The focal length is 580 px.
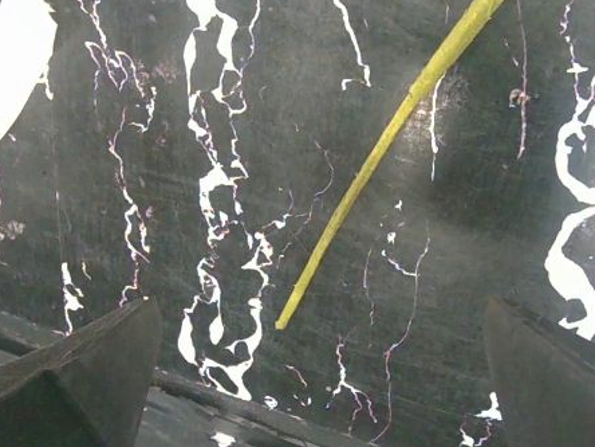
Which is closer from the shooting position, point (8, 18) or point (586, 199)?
point (586, 199)

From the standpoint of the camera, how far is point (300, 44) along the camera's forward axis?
19.9 cm

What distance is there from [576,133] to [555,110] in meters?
0.010

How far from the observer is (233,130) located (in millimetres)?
221

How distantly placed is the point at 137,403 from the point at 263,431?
0.541 ft

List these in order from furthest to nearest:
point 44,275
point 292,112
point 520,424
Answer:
point 44,275, point 292,112, point 520,424

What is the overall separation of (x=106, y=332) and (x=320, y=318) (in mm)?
135

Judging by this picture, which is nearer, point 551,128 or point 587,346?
point 587,346

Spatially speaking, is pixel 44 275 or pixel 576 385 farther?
pixel 44 275

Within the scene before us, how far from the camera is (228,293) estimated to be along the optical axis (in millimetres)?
253

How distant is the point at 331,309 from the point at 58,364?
0.150m

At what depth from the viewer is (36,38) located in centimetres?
23.4

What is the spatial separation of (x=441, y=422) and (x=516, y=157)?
11.9cm

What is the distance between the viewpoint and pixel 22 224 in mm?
280

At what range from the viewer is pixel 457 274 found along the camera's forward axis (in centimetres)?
21.1

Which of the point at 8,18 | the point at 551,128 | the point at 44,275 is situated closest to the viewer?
the point at 551,128

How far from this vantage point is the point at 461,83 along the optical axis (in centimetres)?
18.5

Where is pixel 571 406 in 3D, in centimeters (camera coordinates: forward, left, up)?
(9.3, -4.6, -3.0)

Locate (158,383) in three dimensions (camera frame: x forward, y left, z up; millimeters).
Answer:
(293, 69, -80)

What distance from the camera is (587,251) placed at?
7.54 inches

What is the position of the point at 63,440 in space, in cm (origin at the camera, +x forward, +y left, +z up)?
(9.7, 3.8, -3.6)

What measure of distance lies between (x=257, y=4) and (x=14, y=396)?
6.01 inches

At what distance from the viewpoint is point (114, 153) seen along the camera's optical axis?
0.245 meters
